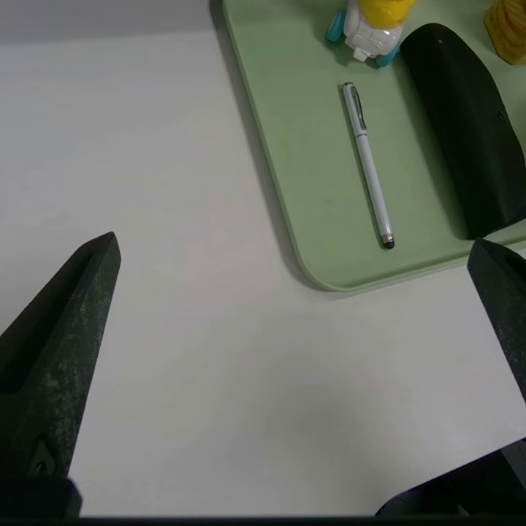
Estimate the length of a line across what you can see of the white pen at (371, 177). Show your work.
Actual size ≈ 13.8 cm
Endpoints: (347, 82), (390, 248)
Size in the image = √((390 - 347)² + (248 - 82)²) = 171 px
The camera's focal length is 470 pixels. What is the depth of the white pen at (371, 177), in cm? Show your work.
Distance from the camera = focal length × actual size / size in the image = 470 × 13.8 / 171 = 37.9 cm
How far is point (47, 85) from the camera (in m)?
0.318
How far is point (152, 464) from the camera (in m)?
0.282
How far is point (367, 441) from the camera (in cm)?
32.2
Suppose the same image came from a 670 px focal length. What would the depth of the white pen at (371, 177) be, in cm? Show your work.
Distance from the camera = focal length × actual size / size in the image = 670 × 13.8 / 171 = 54.1 cm
